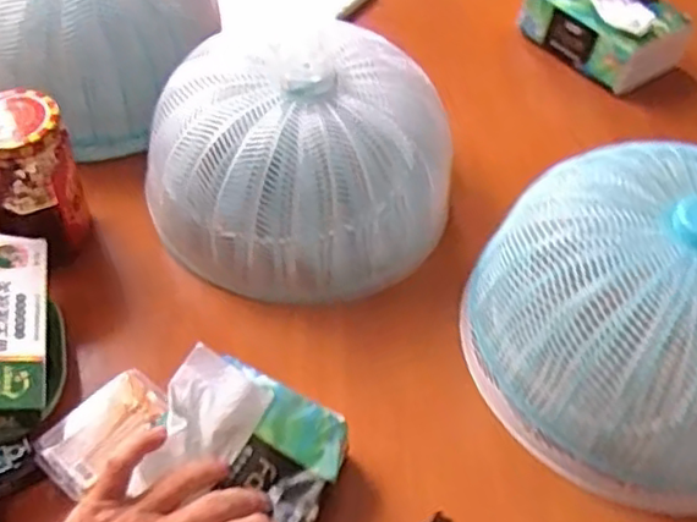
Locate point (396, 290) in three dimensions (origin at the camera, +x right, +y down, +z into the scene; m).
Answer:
(0.037, 0.023, 0.620)

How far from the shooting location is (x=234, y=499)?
1.424 feet

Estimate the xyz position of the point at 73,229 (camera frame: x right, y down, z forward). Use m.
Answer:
(-0.210, -0.024, 0.599)

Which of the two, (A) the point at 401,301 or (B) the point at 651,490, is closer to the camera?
(B) the point at 651,490

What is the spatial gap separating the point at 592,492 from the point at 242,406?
0.225m

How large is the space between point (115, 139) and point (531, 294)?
389mm

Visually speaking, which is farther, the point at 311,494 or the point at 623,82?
the point at 623,82

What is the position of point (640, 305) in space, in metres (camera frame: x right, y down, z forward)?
(0.164, 0.025, 0.465)

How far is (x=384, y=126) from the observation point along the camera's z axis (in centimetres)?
59.9

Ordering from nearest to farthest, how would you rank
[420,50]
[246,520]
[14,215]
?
[246,520] → [14,215] → [420,50]

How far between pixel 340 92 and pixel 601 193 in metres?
0.194

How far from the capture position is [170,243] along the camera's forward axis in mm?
622

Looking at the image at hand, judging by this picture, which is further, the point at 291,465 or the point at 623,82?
the point at 623,82

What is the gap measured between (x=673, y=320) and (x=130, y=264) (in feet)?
1.312

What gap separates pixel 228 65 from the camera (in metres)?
0.610

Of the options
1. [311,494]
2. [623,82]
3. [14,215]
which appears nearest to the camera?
[311,494]

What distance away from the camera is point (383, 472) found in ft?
1.707

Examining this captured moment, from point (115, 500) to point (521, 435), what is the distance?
26.2cm

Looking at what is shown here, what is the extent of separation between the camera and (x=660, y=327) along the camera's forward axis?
465 mm

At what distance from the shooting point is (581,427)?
0.488 meters

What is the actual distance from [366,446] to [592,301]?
17.0 centimetres

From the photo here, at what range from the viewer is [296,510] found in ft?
1.520

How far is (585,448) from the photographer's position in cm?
49.3
